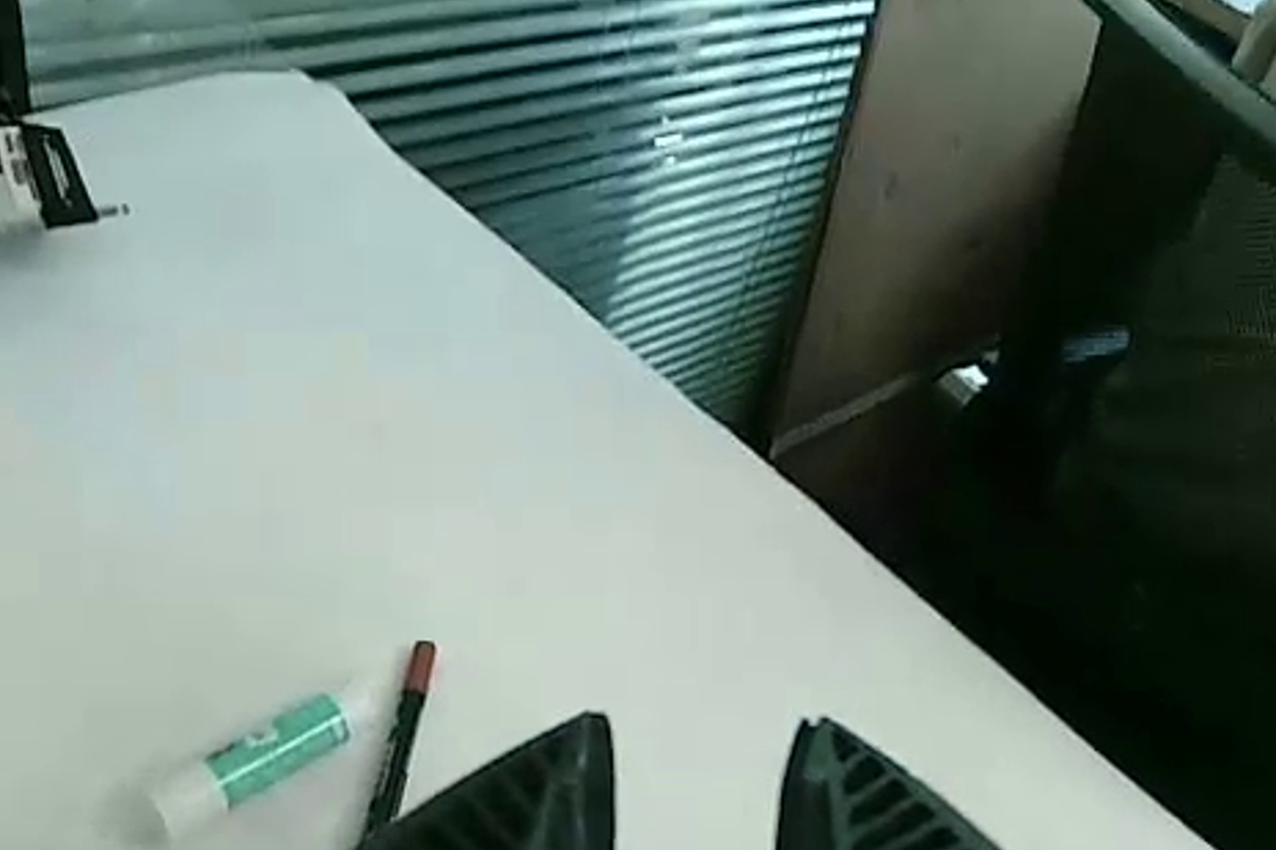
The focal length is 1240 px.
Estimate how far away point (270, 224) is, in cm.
58.7
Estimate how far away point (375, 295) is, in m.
0.575
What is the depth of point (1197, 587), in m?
0.702
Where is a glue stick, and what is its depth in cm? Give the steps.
Location: (309, 730)
Opposite edges: (152, 818), (366, 699)
Size in pixels = sqrt((366 - 152)**2 + (818 - 699)**2) = 245 px
Actual size ~ 8.0 cm
Depth = focal length * actual size / size in pixels = 1240 * 8.0 / 245 = 40.5 cm
